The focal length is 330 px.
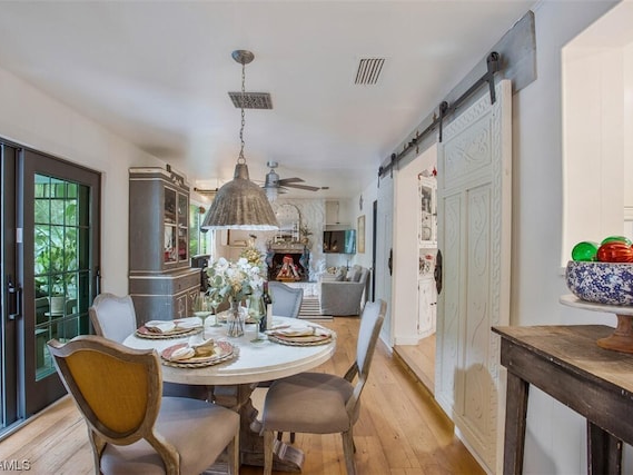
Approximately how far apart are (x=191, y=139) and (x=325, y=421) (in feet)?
10.4

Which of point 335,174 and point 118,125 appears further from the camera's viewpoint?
point 335,174

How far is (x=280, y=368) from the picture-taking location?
5.12ft

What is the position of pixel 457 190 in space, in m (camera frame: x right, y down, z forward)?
(0.93, -0.31, 2.22)

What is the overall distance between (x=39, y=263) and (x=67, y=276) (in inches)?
13.8

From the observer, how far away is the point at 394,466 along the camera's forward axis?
1959mm

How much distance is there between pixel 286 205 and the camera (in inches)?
374

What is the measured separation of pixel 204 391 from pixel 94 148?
8.33 feet

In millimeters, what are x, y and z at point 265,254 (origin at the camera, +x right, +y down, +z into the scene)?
(-1455, 475, 9444)

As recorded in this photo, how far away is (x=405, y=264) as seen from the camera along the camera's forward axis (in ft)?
13.3

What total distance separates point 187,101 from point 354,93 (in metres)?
1.32

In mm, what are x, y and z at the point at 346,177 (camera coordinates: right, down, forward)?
(533, -1071, 5968)

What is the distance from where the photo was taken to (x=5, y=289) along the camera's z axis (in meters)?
2.28

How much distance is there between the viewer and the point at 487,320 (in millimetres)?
1862

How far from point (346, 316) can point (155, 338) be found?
14.2 feet

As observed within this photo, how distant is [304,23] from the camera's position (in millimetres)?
1682

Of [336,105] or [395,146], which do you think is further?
[395,146]

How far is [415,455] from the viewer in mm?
2072

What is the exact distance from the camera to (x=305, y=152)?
424cm

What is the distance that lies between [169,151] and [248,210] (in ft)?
9.55

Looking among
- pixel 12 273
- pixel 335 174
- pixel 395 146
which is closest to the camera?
pixel 12 273

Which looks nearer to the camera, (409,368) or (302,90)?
(302,90)

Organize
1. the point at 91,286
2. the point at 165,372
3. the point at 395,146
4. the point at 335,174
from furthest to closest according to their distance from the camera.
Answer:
1. the point at 335,174
2. the point at 395,146
3. the point at 91,286
4. the point at 165,372
